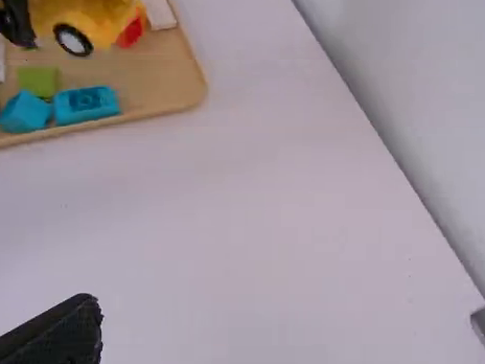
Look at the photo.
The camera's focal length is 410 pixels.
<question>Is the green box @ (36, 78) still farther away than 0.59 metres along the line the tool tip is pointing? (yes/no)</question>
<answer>No</answer>
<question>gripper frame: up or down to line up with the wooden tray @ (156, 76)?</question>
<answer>down</answer>
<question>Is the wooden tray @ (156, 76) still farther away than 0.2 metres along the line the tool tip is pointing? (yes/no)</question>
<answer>Yes</answer>
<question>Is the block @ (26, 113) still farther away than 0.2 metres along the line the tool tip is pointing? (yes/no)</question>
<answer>Yes</answer>
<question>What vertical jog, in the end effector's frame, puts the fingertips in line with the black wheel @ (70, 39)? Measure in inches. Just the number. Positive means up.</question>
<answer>0.9</answer>
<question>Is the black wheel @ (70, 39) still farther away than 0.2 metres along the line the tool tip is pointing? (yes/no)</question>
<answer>Yes</answer>
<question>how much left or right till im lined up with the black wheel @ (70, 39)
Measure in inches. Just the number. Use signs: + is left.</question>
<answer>6.8</answer>
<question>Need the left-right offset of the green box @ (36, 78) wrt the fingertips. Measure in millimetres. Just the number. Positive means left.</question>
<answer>265</answer>
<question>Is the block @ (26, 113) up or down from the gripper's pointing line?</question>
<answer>down</answer>
